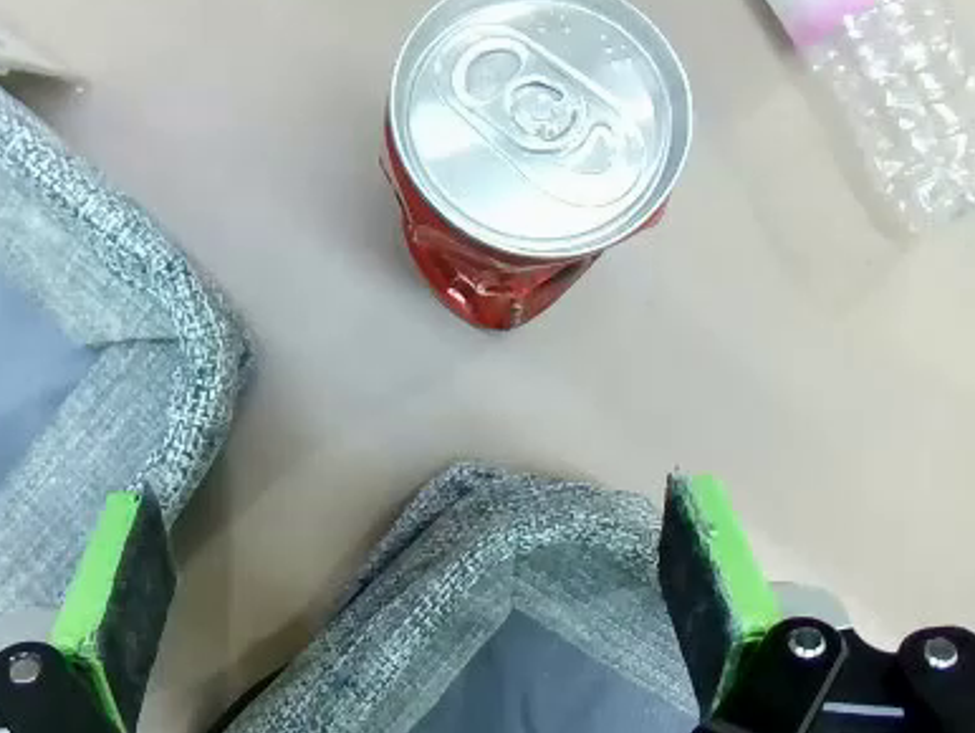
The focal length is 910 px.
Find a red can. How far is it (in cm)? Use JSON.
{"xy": [536, 132], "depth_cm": 15.0}
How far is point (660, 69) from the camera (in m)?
0.153
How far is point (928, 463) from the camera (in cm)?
28.5
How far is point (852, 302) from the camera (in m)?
0.288
